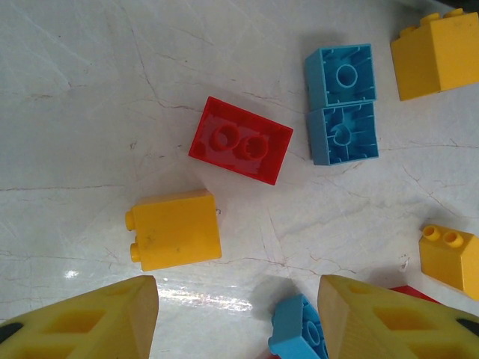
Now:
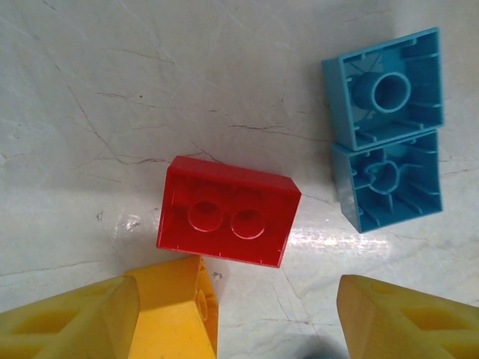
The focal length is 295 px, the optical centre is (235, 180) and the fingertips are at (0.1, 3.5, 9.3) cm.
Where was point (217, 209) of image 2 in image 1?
[235, 134]
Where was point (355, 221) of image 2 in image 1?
[325, 159]
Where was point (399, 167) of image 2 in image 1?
[351, 132]
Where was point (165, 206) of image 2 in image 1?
[201, 125]
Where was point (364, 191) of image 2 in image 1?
[331, 140]
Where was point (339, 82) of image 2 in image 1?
[318, 63]
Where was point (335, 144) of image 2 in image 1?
[311, 111]
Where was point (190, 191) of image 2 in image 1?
[219, 119]
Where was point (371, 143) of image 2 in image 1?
[336, 103]
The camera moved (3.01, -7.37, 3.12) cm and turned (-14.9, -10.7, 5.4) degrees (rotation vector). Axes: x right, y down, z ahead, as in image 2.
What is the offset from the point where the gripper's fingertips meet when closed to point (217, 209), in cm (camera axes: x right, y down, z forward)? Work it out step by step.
Match in image 1: (235, 134)
Lens distortion: small
Without the rotation = (235, 134) rotated by (14.9, 10.7, -5.4) degrees = (285, 46)
Disparity in y = 46 − 209 = -163 px
Pixels from centre = 46 − 180 = -134 px
Depth = (focal length × move down − pixels from centre × move ahead) ÷ disparity = (295 × (-7.37) − (-134) × 3.12) ÷ (-163) = (-2174.15 − (-418.08)) ÷ (-163) = -1756.07 ÷ (-163) = 10.8 cm
Right of the camera = (x − centre x) × depth ÷ focal length = (217 − 235) × 10.8 ÷ 295 = -0.7 cm
Down from the camera = (y − centre y) × depth ÷ focal length = (209 − 180) × 10.8 ÷ 295 = 1.1 cm
From the fingertips = (right, down, depth) − fingertips = (-0.7, 1.1, 10.8) − (0.1, 3.5, 9.3) = (-0.8, -2.4, 1.5) cm
Between the fingers? no
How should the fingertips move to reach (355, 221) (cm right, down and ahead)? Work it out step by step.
Match in image 1: (325, 159)
Lens distortion: small
Without the rotation = (325, 159) rotated by (14.9, 10.7, -5.4) degrees = (391, 60)
Disparity in y = 60 − 221 = -161 px
Pixels from centre = 60 − 180 = -120 px
Depth = (focal length × move down − pixels from centre × move ahead) ÷ disparity = (295 × (-7.37) − (-120) × 3.12) ÷ (-161) = (-2174.15 − (-374.4)) ÷ (-161) = -1799.75 ÷ (-161) = 11.2 cm
Right of the camera = (x − centre x) × depth ÷ focal length = (355 − 235) × 11.2 ÷ 295 = 4.6 cm
Down from the camera = (y − centre y) × depth ÷ focal length = (221 − 180) × 11.2 ÷ 295 = 1.6 cm
From the fingertips = (right, down, depth) − fingertips = (4.6, 1.6, 11.2) − (0.1, 3.5, 9.3) = (4.5, -1.9, 1.9) cm
Between the fingers? no
